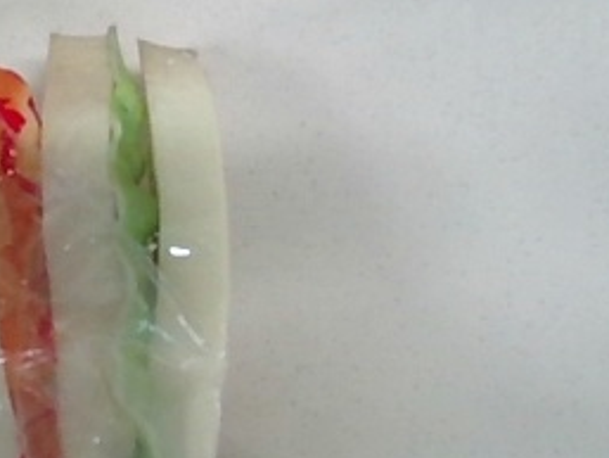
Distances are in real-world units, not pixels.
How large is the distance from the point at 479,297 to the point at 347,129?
0.157 feet

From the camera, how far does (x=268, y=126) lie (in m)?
0.197

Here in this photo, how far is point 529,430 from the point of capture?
218mm

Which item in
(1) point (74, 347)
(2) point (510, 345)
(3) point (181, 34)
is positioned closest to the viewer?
(1) point (74, 347)

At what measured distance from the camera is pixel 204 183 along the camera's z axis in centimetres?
13.6

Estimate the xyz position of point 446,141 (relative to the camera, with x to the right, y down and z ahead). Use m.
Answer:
(0.029, -0.019, 0.202)

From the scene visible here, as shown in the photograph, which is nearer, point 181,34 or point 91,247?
point 91,247

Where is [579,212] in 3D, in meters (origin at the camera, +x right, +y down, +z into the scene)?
(0.058, -0.004, 0.208)

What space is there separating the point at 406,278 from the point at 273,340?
0.032 metres

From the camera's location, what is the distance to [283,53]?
19.4 cm

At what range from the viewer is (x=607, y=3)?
0.200 m

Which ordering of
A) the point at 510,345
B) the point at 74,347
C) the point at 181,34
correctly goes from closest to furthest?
the point at 74,347, the point at 181,34, the point at 510,345

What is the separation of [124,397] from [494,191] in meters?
0.110

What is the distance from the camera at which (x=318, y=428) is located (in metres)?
0.212

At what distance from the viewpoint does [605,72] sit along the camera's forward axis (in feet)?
0.664

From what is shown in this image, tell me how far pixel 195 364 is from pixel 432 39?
0.100m

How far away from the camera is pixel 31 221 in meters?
0.128

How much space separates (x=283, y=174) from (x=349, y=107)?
0.020m

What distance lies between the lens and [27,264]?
0.411ft

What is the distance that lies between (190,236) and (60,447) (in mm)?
35

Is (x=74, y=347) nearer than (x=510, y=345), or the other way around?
(x=74, y=347)

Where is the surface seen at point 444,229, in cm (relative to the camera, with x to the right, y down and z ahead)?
(2.9, 0.0, 20.6)
